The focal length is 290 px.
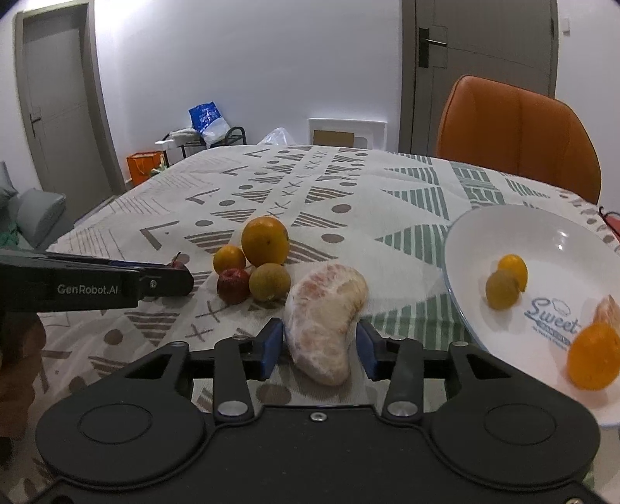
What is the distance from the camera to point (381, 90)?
138.8cm

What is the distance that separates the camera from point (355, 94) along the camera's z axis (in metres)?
1.44

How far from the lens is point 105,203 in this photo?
2138 millimetres

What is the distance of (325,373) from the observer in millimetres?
118

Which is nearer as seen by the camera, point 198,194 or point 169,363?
point 169,363

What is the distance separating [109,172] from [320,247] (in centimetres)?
282.5

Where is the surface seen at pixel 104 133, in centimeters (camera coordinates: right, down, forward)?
(-190.7, -109.1, 187.1)

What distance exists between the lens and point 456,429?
0.05 metres

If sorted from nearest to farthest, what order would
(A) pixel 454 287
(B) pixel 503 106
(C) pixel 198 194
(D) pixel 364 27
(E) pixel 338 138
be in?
(A) pixel 454 287
(C) pixel 198 194
(B) pixel 503 106
(D) pixel 364 27
(E) pixel 338 138

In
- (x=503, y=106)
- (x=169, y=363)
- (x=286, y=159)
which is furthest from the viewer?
(x=503, y=106)

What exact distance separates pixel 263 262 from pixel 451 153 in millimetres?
507

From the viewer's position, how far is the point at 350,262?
0.726 ft

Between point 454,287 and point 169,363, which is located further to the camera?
point 454,287

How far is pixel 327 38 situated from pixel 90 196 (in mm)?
2357

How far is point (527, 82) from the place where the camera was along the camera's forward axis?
103.4 centimetres

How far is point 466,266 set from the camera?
177 mm

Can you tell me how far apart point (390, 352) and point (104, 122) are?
9.380 feet

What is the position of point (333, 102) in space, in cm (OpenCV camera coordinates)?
(8.4, -88.8, 151.6)

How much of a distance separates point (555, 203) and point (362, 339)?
0.38 metres

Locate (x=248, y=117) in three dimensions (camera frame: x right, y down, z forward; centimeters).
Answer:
(-46.4, -91.1, 171.7)

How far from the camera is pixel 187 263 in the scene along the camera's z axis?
231 millimetres

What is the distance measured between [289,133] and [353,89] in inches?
19.31
